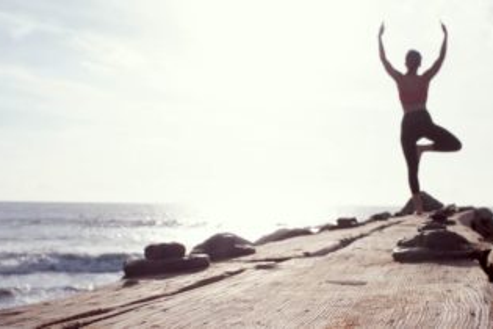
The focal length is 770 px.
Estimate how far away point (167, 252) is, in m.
3.305
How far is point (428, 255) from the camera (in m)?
3.345
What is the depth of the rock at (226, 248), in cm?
397.9
